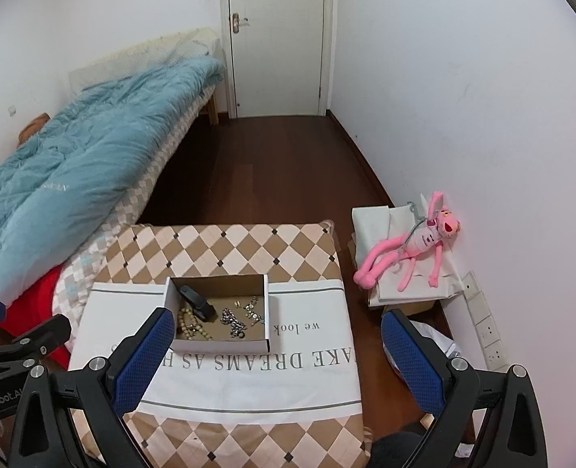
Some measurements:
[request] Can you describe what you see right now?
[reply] A small room with a bed along the left wall, a white door at the back, a pink stuffed toy on the right, and an open box of small items on a cloth with a checkered border, between two dark gripper fingers.
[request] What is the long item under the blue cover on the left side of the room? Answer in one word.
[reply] Bed
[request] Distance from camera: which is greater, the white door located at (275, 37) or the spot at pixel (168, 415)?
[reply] The white door located at (275, 37).
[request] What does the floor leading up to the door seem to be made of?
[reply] Dark brown wood or laminate
